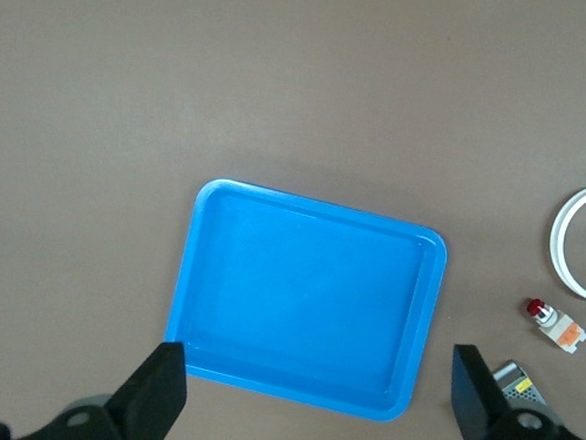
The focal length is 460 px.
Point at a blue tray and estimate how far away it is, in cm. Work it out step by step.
Location: (305, 298)
Opposite edges: (181, 270), (427, 330)
Size in the image = sqrt((427 - 181)^2 + (330 - 270)^2) = 253 px
True size: about 33.3 cm
Distance from the camera = focal length * true size / size in the image = 460 * 33.3 / 253 = 60.5 cm
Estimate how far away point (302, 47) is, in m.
0.61
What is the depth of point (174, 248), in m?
0.62
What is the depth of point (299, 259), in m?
0.62
